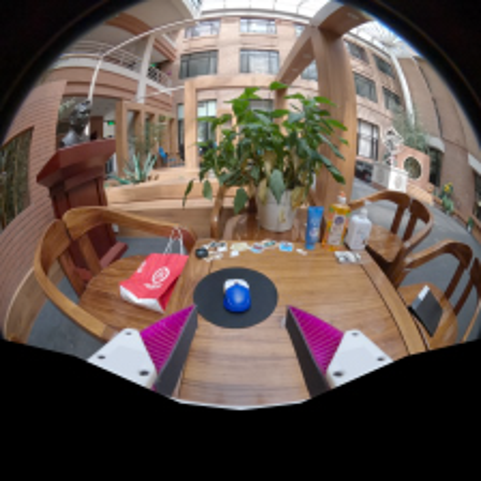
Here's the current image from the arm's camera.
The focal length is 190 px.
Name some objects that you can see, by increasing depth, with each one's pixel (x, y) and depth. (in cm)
blue computer mouse: [237, 299], 40.6 cm
round black mat: [207, 295], 46.2 cm
yellow bottle: [338, 215], 58.2 cm
blue tube: [314, 213], 59.8 cm
white bottle: [357, 235], 61.4 cm
red paper bag: [151, 286], 66.0 cm
small sticker: [258, 248], 66.8 cm
green potted plant: [269, 157], 90.2 cm
wooden chair: [387, 250], 94.4 cm
wooden chair: [217, 220], 97.0 cm

